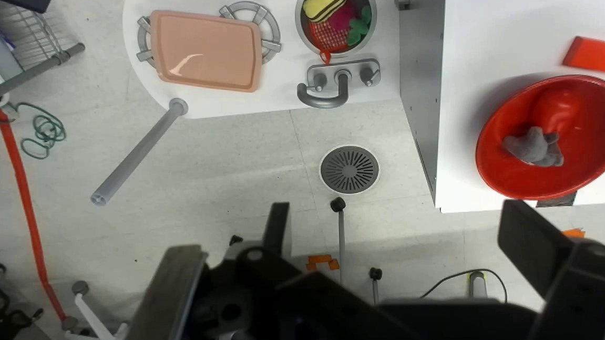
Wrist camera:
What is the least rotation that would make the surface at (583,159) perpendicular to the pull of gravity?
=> around 50 deg
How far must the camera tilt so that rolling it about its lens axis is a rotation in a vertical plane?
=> around 55 deg
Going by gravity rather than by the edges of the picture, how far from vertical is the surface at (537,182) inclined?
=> around 36 deg
